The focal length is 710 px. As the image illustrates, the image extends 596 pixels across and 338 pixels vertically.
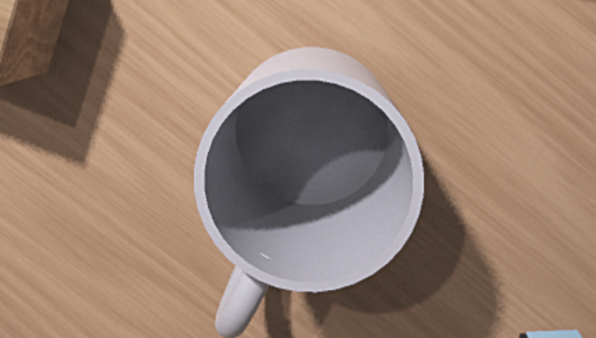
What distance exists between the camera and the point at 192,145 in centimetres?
28.7

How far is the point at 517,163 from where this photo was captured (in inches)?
11.22

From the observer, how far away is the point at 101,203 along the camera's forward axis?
0.295m

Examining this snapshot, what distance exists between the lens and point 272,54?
0.910 feet

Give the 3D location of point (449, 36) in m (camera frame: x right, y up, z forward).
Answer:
(0.058, 0.051, 0.274)

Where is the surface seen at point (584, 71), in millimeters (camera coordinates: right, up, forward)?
(109, 37, 275)

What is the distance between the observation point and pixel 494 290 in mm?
298

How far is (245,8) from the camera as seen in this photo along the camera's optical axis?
273 millimetres

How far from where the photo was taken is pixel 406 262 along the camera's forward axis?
29.6 centimetres

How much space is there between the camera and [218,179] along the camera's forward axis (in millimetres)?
230

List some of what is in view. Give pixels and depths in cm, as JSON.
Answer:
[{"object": "mug", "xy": [305, 179], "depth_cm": 28.5}]
